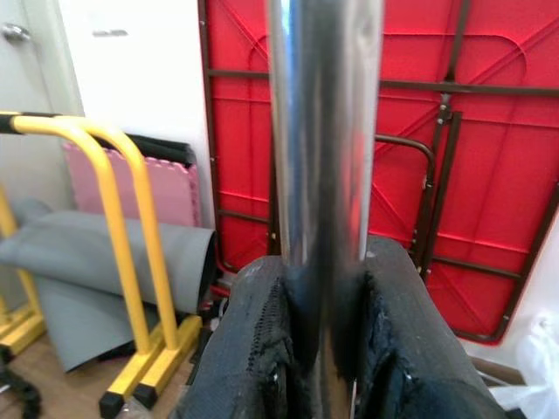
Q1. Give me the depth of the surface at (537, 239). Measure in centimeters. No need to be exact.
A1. 81 cm

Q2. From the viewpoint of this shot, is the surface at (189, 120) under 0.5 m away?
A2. no

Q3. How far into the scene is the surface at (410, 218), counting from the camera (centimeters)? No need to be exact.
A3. 90 cm

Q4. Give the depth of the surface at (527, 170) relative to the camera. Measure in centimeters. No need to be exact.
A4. 76 cm

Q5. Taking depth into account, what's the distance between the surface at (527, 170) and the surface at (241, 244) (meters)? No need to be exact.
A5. 0.79 m

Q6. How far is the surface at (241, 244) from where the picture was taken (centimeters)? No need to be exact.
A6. 116 cm

